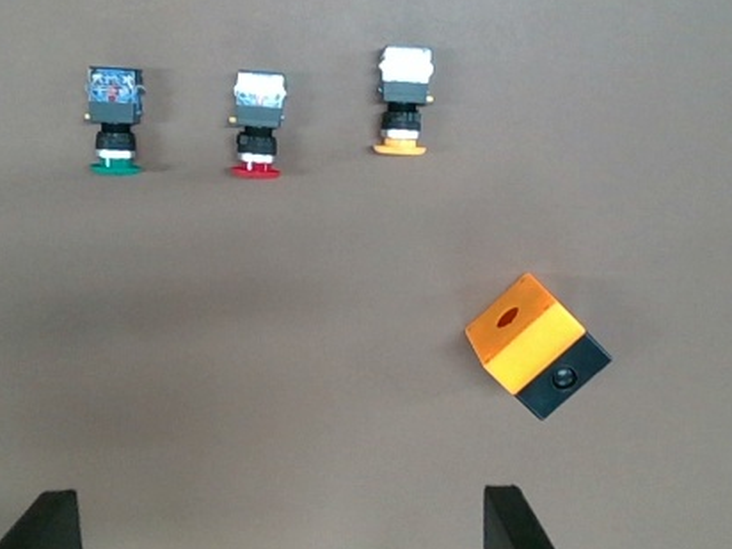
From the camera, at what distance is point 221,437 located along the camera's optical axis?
59.7cm

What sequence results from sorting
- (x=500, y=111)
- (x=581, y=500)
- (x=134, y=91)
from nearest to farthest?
(x=134, y=91) < (x=500, y=111) < (x=581, y=500)

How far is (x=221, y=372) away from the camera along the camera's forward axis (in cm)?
57.9

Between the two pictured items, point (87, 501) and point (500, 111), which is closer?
point (500, 111)

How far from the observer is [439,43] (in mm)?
510

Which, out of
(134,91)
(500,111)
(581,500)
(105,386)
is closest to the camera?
(134,91)

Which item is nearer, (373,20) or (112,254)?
(373,20)

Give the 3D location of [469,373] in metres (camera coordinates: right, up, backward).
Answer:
(0.087, -0.084, -0.593)

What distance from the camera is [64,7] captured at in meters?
0.48

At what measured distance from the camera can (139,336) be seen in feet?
1.85

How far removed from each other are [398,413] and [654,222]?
26.2 cm

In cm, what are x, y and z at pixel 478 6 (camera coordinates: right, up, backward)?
(8.3, 19.8, -50.3)

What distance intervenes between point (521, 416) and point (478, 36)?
320mm

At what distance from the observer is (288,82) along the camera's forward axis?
511 millimetres

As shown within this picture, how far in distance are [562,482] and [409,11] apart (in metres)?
0.42

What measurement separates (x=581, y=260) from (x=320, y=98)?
9.74 inches

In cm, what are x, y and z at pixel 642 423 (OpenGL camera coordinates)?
(24.0, -13.0, -61.6)

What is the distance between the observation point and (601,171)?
54.6cm

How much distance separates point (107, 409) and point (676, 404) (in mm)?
491

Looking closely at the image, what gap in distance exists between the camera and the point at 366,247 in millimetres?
554

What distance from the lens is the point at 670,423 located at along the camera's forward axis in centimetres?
61.8

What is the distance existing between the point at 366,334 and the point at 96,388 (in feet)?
0.77

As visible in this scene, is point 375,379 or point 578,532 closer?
point 375,379
